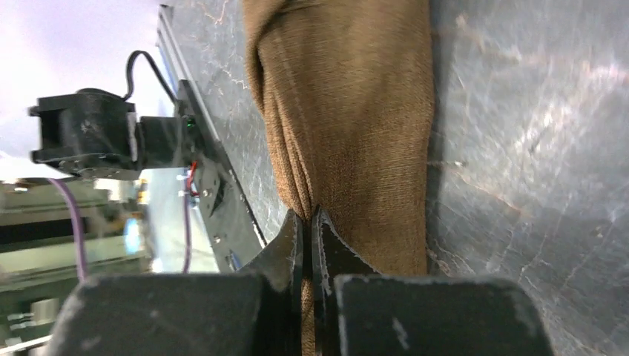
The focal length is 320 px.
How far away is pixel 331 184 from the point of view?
0.452ft

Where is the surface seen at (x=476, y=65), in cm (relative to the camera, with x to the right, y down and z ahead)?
(6.3, -4.3, 12.2)

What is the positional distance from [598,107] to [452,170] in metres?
0.051

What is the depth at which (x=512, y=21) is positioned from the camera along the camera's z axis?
11.1 centimetres

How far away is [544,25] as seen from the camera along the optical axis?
0.104 m

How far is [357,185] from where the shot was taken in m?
0.141

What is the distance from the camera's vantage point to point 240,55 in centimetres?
30.0

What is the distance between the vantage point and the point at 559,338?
0.344 feet

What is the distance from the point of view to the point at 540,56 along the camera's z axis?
10.5 cm

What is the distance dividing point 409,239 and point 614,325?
68 mm

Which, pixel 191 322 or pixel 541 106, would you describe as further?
pixel 541 106

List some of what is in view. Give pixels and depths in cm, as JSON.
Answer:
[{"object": "napkin", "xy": [348, 111], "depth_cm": 13.6}]

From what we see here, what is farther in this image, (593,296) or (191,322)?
(593,296)

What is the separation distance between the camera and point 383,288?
0.109 ft

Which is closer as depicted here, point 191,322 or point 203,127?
point 191,322

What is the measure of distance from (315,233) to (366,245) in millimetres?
41

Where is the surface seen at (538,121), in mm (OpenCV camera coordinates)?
(76, -19, 106)
